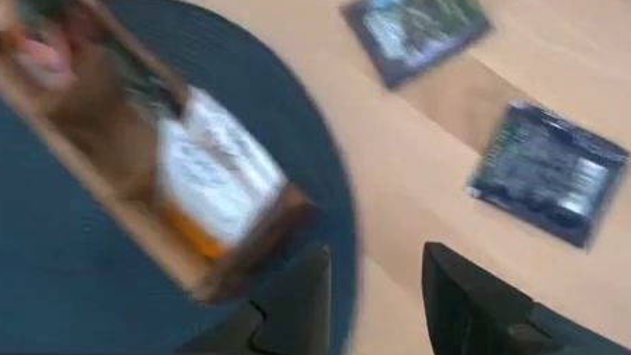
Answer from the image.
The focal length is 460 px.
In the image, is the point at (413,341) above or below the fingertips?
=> In the image, the point at (413,341) is below the fingertips.
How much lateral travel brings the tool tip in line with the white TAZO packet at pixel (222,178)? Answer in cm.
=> I'd say 7 cm to the left.
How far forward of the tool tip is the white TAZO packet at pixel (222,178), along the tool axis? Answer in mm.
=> Looks like 130 mm.
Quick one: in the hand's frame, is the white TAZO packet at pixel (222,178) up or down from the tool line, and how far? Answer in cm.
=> It's 2 cm down in the gripper's frame.
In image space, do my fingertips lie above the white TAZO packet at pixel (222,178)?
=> No.
